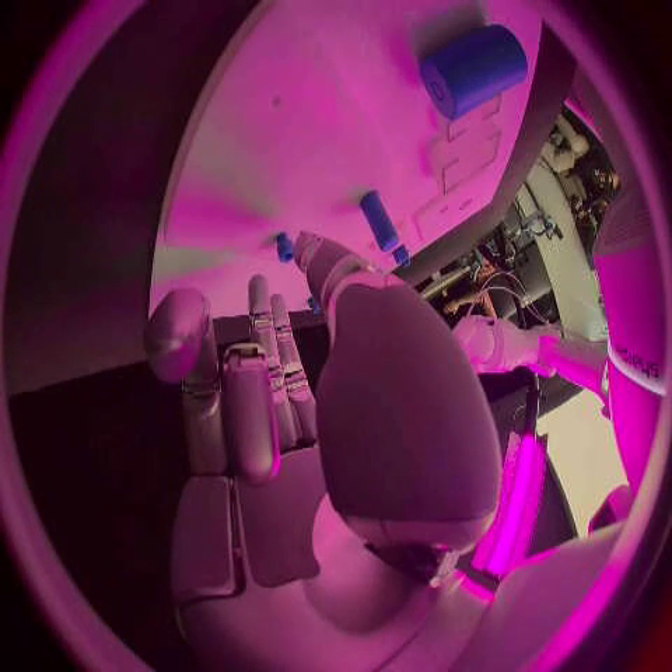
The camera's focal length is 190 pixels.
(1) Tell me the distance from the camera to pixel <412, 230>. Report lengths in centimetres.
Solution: Approximately 24.0 centimeters.
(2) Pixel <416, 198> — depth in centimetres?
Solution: Approximately 17.7 centimeters.
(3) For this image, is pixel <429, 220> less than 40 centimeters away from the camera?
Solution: Yes.
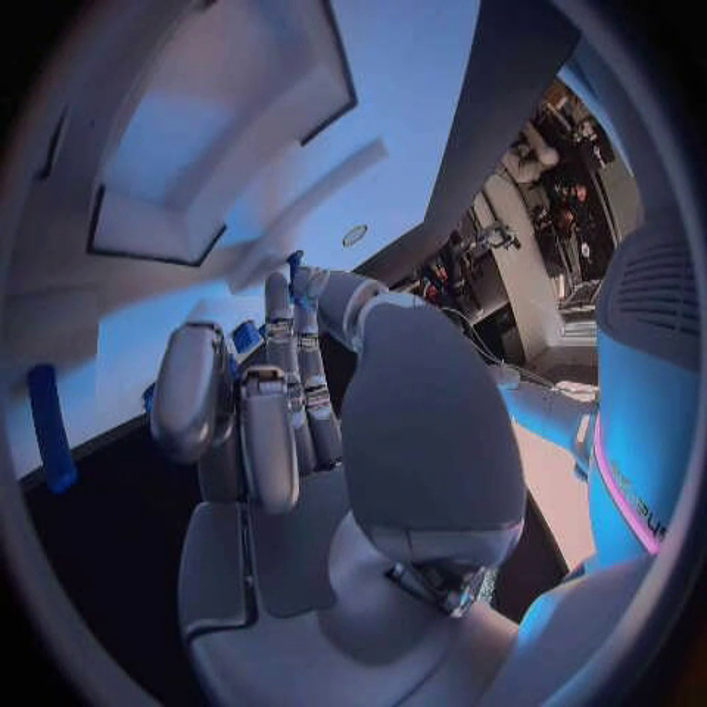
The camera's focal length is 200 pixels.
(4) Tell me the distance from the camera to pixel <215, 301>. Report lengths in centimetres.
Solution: Approximately 11.3 centimeters.
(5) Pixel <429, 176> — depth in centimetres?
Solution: Approximately 12.9 centimeters.
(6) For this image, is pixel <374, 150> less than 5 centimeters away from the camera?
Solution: No.
